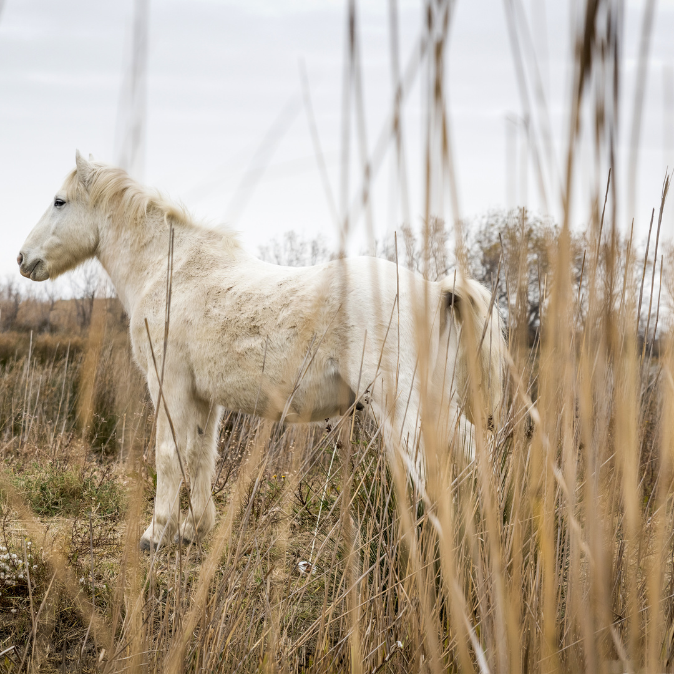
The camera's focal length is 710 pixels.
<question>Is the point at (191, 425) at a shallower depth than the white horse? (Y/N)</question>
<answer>N</answer>
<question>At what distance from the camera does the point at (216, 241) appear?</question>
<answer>12.1 ft</answer>
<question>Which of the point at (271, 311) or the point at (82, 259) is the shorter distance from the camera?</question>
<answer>the point at (271, 311)</answer>
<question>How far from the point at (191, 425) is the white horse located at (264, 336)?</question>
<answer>2.5 ft</answer>
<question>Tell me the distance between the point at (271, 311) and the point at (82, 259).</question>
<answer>5.1 ft</answer>
